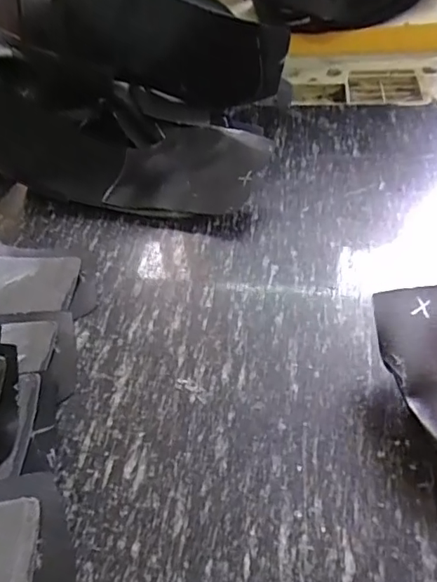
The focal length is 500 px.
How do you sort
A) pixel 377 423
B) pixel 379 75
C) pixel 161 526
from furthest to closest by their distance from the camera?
pixel 379 75 → pixel 377 423 → pixel 161 526

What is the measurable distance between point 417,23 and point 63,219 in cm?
44.9

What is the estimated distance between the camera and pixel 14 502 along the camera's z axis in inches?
8.20

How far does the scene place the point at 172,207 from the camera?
346 millimetres

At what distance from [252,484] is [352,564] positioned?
2.00 inches

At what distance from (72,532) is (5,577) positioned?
0.029 metres

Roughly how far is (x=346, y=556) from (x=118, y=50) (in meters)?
0.371

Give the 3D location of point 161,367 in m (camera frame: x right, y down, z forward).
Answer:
(-0.030, 0.041, 0.263)

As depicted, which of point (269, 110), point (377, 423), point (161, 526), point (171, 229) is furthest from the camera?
point (269, 110)

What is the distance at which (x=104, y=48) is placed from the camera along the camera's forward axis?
38.7 centimetres

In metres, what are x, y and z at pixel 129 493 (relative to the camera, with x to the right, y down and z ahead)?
(-0.040, 0.091, 0.217)

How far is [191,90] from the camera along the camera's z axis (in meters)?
0.424

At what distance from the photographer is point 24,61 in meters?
0.411

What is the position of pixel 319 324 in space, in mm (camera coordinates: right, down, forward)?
(56, 19, 274)

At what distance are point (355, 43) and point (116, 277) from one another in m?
0.416

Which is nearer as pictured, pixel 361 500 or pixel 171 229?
pixel 361 500

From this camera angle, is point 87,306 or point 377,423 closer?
point 377,423

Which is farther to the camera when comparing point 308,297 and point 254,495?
point 308,297

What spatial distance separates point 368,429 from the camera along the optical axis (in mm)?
228

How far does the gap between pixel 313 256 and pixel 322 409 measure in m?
0.109

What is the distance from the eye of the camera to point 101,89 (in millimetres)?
412

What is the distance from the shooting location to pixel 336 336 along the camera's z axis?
267mm

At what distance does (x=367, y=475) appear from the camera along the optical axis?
0.698 ft
